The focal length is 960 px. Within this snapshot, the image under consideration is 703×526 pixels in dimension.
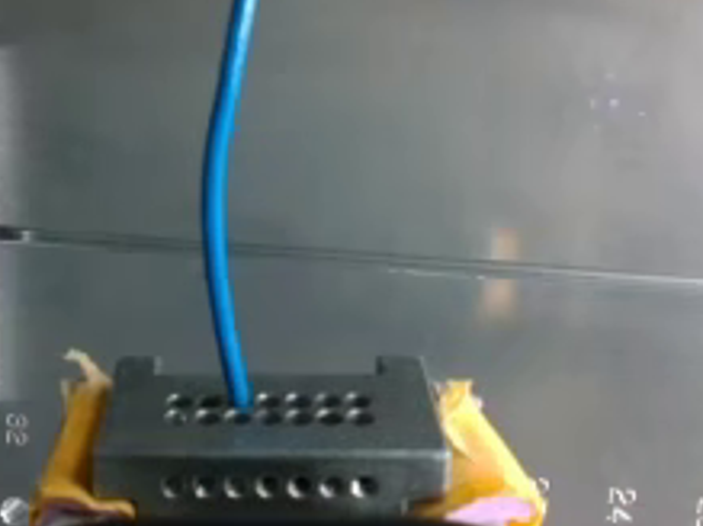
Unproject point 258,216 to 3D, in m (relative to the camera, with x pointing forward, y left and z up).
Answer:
(0.242, 0.023, 0.012)

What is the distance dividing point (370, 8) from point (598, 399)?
108 millimetres

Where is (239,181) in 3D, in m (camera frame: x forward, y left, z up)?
(0.242, 0.028, 0.021)

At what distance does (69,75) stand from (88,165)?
0.92 inches

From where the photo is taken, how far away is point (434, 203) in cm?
23.6

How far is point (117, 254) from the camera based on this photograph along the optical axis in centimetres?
25.0

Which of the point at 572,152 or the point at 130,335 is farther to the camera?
the point at 130,335

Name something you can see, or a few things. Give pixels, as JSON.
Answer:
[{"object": "blue cable", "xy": [219, 171]}]

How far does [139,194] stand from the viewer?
0.25m

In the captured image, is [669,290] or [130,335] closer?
[669,290]

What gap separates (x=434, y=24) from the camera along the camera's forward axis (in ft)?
0.75

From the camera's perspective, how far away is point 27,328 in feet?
0.84

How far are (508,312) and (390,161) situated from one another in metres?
0.05

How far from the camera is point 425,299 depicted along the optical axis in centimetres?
24.0

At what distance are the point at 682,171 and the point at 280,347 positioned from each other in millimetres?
103

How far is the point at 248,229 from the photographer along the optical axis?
24.3 centimetres

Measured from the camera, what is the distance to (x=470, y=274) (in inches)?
9.35
